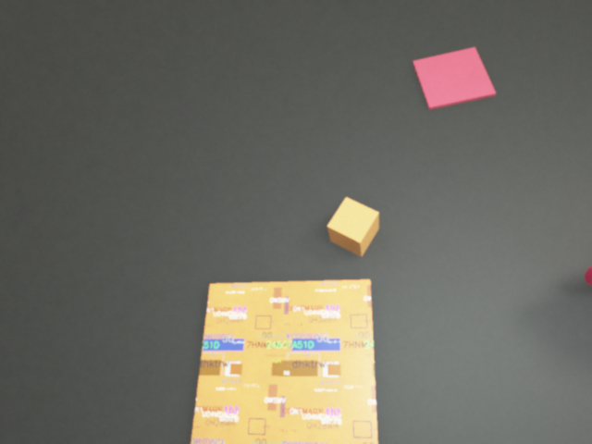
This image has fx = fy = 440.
the depth at the tile at (453, 79)?
Approx. 55.6 centimeters

Compute the depth of the cube at (353, 227) in camera coordinates.
Approx. 45.2 centimeters

Estimate, in the real 3D scene, the distance from the cube at (353, 227) to the tile at (453, 79).
Approx. 25.3 centimeters

How far is point (254, 238) located from point (434, 80)?
Approx. 30.0 centimeters

distance from camera to point (333, 280)?
Approx. 45.8 centimeters

Which is farther away in this picture, point (439, 312) or point (434, 80)?
Point (434, 80)

distance camera point (582, 440)
Approx. 37.3 centimeters

